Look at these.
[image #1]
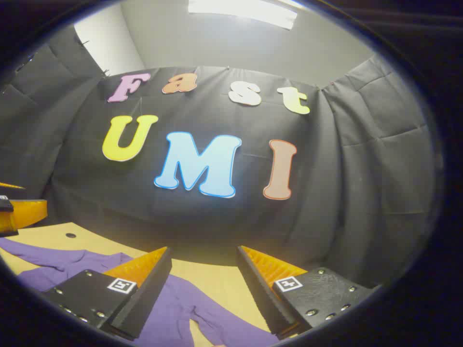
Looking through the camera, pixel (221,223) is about 60cm away.
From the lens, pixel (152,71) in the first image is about 78cm away.
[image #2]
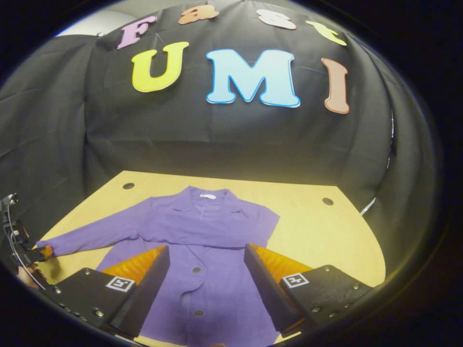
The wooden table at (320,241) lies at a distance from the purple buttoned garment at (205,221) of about 34cm.
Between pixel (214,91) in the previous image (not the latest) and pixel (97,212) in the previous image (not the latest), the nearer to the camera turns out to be pixel (97,212) in the previous image (not the latest).
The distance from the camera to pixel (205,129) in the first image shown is 69cm.
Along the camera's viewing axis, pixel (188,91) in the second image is 53cm out.
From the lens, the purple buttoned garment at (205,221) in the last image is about 40cm away.
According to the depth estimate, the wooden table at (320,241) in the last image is 34cm from the camera.
